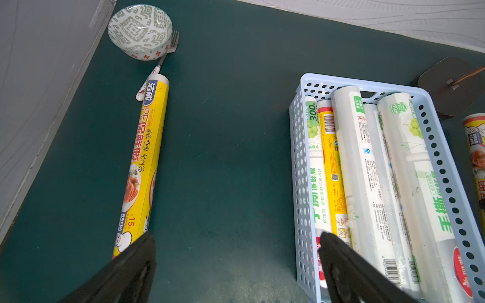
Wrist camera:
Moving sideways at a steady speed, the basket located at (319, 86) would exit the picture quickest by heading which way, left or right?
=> right
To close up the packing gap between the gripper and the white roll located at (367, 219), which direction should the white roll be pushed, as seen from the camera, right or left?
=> left
